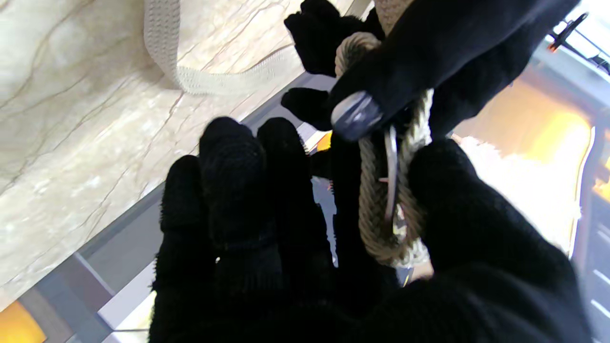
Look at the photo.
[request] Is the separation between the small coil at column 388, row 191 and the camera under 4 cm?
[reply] no
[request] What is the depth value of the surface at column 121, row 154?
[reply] 28.6 cm
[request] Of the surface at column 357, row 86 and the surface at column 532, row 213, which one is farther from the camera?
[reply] the surface at column 532, row 213
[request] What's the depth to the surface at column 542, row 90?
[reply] 70.1 cm
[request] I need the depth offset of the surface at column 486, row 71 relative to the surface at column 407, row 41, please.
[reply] 2.7 cm
